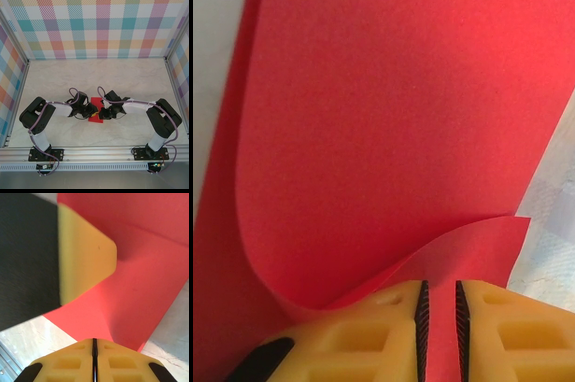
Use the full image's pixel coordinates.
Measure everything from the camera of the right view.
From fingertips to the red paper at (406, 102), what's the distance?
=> approx. 0.053 m
